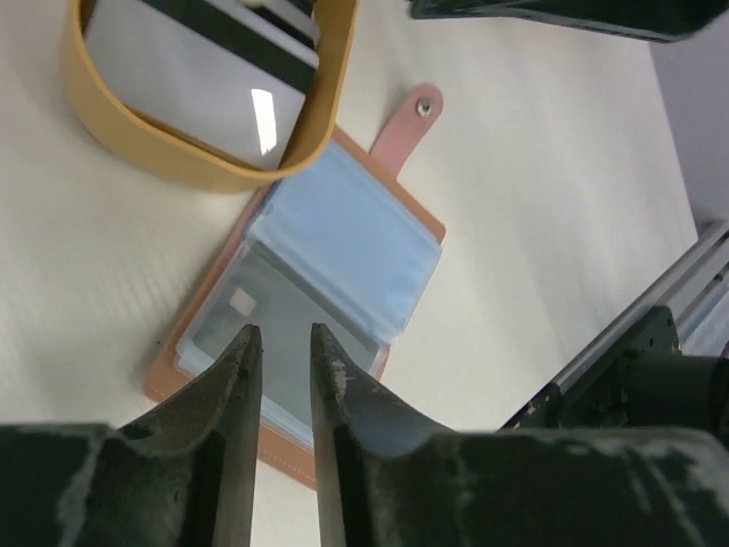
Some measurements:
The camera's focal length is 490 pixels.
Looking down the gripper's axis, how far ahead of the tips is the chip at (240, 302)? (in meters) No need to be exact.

0.05 m

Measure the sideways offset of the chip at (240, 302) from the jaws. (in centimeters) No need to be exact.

left 2 cm

